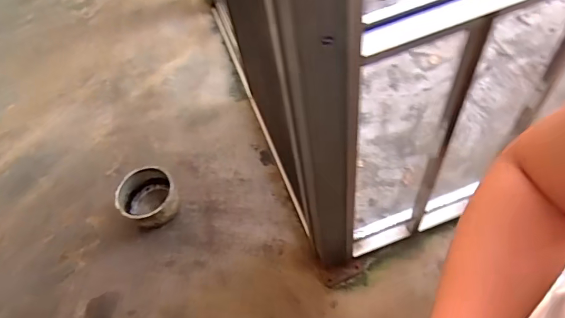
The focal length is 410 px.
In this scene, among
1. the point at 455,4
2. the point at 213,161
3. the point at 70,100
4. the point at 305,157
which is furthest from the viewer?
the point at 70,100

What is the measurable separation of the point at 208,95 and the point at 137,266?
0.805m

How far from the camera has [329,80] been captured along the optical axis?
73.8cm

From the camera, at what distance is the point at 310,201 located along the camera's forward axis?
108.5 cm

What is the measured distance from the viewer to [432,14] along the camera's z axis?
2.218 ft

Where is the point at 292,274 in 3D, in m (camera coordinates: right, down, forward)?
(0.033, 0.384, 1.371)

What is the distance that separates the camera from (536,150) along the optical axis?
33.2 cm

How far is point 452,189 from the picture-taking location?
149.3 centimetres

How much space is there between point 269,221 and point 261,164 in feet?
0.860

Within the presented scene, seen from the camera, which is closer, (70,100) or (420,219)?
(420,219)

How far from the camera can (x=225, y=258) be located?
1.458 m

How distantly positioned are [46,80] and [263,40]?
1.376 meters

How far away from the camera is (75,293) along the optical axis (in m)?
1.439

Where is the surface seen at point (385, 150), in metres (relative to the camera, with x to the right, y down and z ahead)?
(0.434, -0.037, 1.732)

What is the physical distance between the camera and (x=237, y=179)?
1.634 m

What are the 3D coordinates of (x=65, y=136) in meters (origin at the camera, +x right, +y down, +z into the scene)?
(-0.947, -0.100, 1.795)

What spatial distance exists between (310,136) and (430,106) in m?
1.103

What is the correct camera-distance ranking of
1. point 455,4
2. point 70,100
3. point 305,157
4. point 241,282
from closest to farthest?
point 455,4 → point 305,157 → point 241,282 → point 70,100

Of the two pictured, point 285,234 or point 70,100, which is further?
point 70,100

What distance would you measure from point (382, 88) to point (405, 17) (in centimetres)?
123.3

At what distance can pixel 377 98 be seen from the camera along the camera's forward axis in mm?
1861

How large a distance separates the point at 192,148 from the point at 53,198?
572mm

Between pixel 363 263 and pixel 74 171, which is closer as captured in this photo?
pixel 363 263
